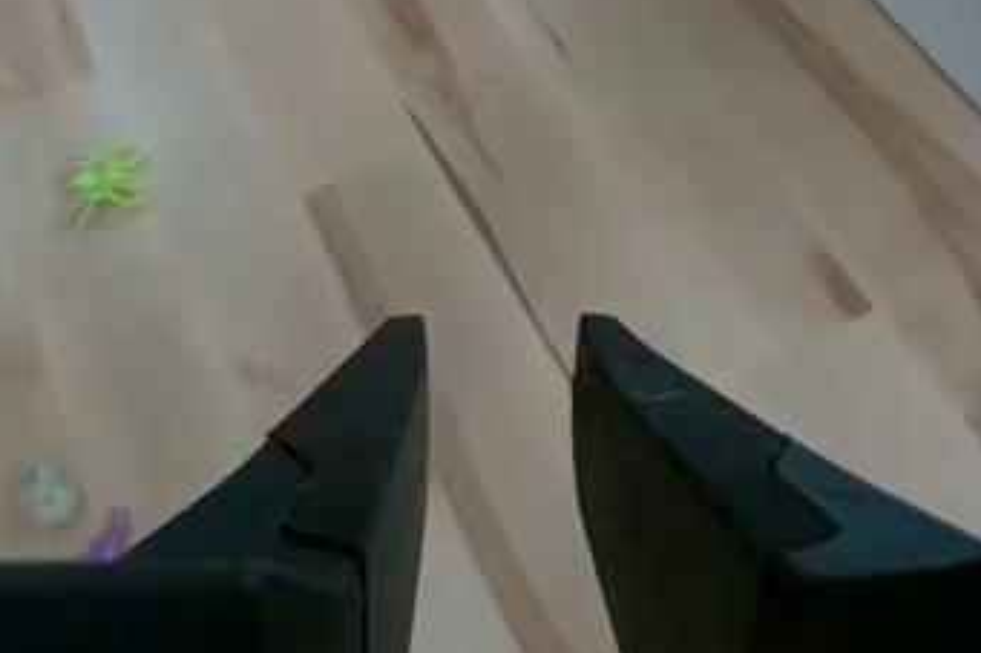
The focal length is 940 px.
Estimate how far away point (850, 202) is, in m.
0.277
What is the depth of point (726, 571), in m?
0.066
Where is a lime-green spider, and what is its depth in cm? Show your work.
Pixel: (105, 179)
Endpoints: (67, 197), (143, 170)
Apparent span = sqrt((143 - 67)**2 + (197 - 170)**2) = 81 px
Actual span ~ 2.5 cm
Distance from the camera = focal length * actual span / apparent span = 940 * 2.5 / 81 = 29.0 cm
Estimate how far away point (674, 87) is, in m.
0.301
